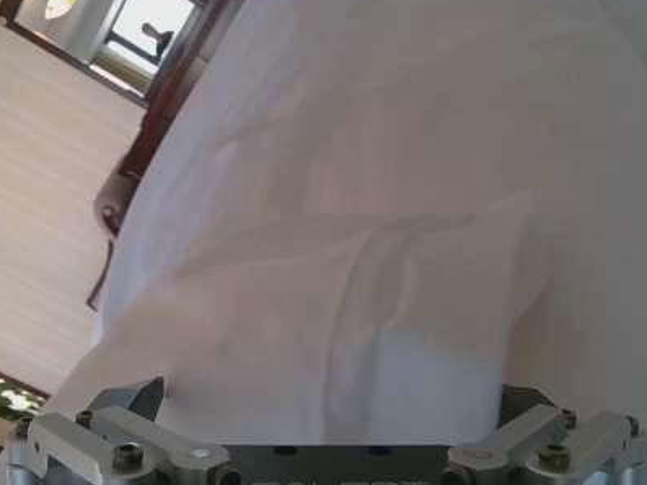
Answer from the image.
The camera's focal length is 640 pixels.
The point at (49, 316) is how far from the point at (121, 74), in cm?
Approximately 179.0 cm.
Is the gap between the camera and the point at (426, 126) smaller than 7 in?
Nope.
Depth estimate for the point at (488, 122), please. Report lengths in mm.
Roughly 394 mm from the viewpoint.
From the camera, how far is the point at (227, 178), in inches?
Maybe 22.1 in.
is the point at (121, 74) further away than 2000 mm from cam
Yep.
